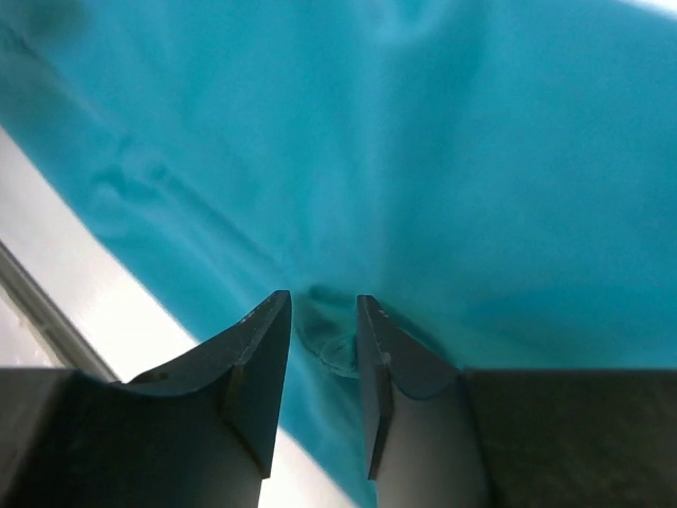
Say whether the arm needs to shift left or right to align with the teal cloth at <423, 127>. Return JSON.
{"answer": "right"}
